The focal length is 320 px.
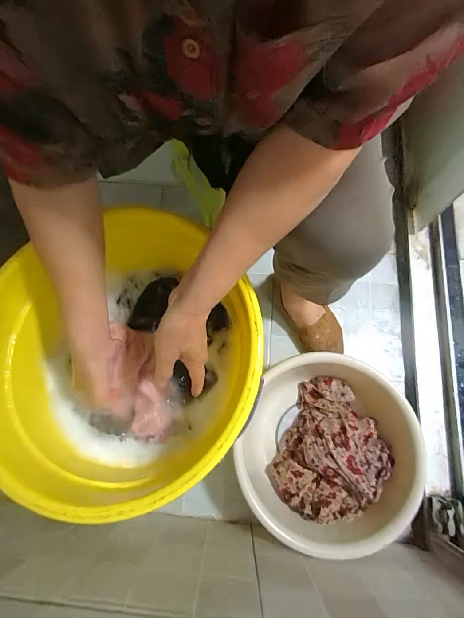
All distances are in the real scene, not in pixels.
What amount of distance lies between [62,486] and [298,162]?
0.422 metres

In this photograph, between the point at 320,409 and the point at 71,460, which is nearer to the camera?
the point at 71,460

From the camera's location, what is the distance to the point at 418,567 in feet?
1.617

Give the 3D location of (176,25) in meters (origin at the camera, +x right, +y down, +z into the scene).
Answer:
(-0.036, -0.183, 0.204)

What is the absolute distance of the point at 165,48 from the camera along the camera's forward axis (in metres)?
0.217

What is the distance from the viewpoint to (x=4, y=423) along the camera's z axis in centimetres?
39.0

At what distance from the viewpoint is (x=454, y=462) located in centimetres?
59.2

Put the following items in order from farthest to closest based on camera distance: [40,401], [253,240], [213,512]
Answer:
[213,512], [40,401], [253,240]

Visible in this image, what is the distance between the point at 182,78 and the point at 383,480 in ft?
2.148

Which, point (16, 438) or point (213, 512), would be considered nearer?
point (16, 438)

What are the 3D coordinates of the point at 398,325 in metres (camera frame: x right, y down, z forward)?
(0.367, 0.036, 0.700)

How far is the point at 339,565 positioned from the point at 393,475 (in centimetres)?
17.4

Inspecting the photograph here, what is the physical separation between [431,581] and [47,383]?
640 mm

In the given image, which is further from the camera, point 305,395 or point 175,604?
point 305,395

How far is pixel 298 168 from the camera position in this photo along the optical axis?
26.8cm

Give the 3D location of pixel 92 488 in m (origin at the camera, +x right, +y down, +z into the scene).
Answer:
(-0.163, 0.211, 0.371)

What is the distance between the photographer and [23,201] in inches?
12.73

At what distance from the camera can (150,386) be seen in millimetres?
472

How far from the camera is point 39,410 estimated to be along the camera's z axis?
0.461 m

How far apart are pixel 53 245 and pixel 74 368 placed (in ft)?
0.566

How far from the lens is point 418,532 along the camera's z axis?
60.1 cm

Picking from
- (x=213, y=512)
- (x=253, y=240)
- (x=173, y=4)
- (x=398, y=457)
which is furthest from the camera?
(x=213, y=512)

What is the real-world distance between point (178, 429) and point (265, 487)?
248mm
